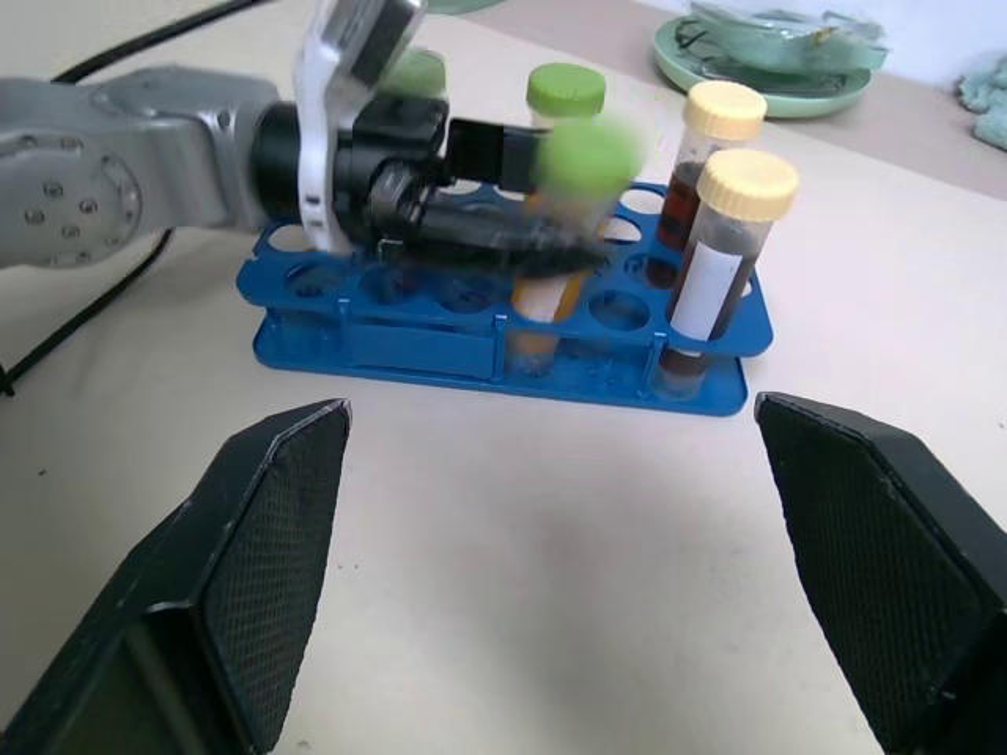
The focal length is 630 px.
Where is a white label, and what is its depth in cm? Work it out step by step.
Pixel: (711, 274)
Opposite edges: (683, 285), (725, 300)
Size in pixels = √((725 - 683)² + (300 - 285)²) = 45 px
Real size ≈ 1.7 cm
Depth = focal length · real size / size in pixels = 630 · 1.7 / 45 = 23.8 cm
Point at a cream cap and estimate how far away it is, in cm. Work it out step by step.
Pixel: (749, 184)
Opposite edges: (704, 170), (792, 199)
Size in pixels = √((792 - 704)² + (199 - 170)²) = 93 px
Real size ≈ 3.2 cm
Depth = focal length · real size / size in pixels = 630 · 3.2 / 93 = 21.7 cm
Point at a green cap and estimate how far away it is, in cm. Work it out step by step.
Pixel: (564, 90)
Opposite edges: (527, 90), (604, 90)
Size in pixels = 604 - 527 = 77 px
Real size ≈ 3.3 cm
Depth = focal length · real size / size in pixels = 630 · 3.3 / 77 = 27.0 cm
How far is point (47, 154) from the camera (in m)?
0.20
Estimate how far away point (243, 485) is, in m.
0.07
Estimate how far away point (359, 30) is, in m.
0.19
